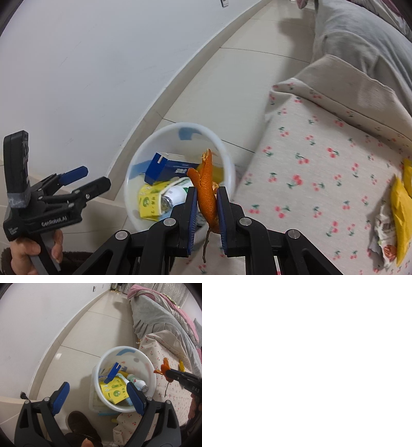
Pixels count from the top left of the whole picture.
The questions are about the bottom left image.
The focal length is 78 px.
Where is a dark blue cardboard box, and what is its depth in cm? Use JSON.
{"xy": [112, 372], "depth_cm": 19.8}
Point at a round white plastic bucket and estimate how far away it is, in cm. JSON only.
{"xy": [150, 371], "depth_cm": 20.0}
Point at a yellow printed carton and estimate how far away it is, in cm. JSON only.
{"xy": [113, 391], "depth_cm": 18.0}
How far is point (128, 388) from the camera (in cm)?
9.8
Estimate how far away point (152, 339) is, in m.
0.26
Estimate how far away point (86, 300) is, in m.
0.67
